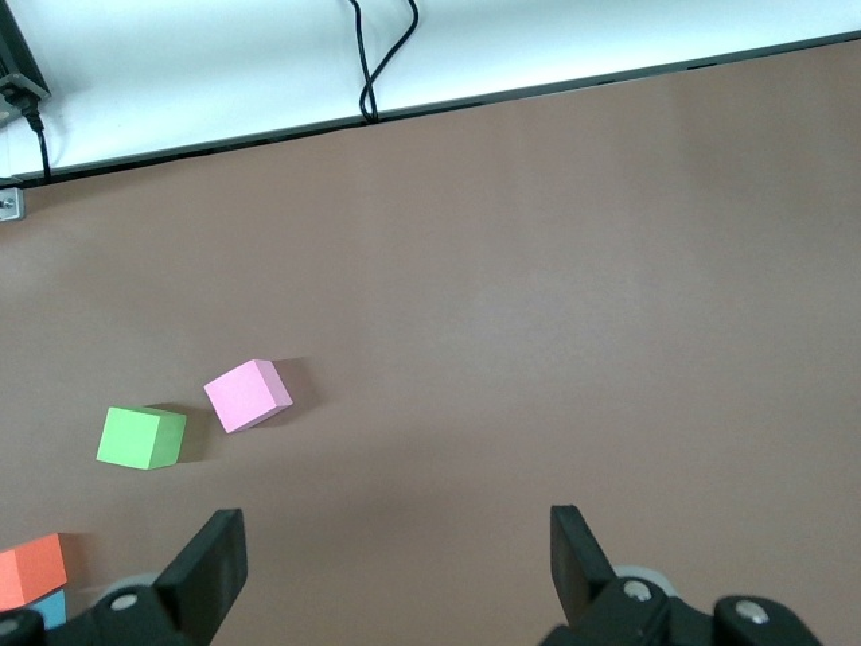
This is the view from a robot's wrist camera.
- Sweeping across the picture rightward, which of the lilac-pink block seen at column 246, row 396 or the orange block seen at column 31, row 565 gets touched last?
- the lilac-pink block
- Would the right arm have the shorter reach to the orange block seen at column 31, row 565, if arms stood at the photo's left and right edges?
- no
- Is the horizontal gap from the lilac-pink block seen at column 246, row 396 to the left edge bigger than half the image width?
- no
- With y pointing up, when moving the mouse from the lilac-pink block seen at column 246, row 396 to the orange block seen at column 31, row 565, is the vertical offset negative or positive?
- negative
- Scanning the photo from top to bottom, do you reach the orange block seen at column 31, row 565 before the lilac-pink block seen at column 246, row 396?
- no
